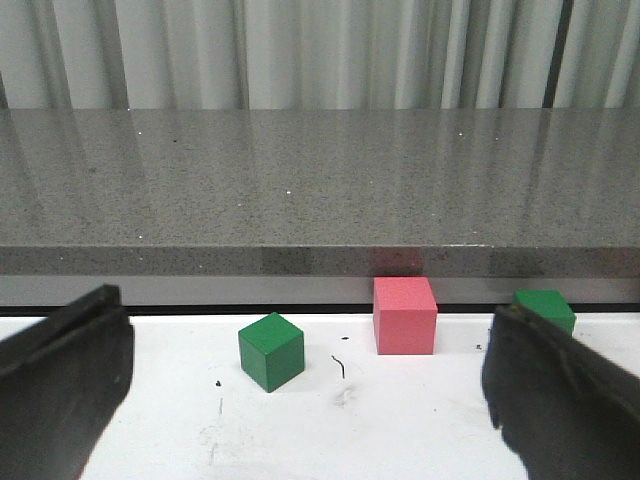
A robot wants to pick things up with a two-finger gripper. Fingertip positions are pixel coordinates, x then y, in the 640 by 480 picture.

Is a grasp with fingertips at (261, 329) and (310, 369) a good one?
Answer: Yes

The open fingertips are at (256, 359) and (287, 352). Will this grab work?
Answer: No

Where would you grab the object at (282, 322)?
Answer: [[235, 367], [306, 345]]

